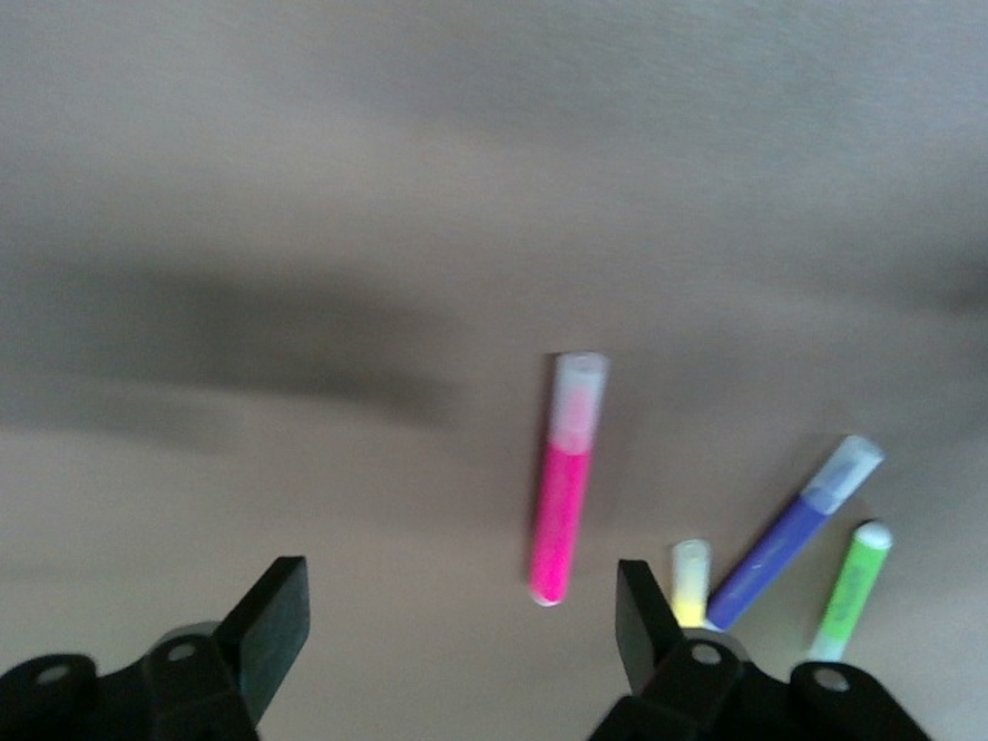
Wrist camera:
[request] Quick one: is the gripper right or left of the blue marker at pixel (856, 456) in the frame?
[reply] left
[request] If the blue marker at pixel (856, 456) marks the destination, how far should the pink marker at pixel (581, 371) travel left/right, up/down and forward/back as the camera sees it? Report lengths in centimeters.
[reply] 12.3 cm right / 3.5 cm down / 4.6 cm forward
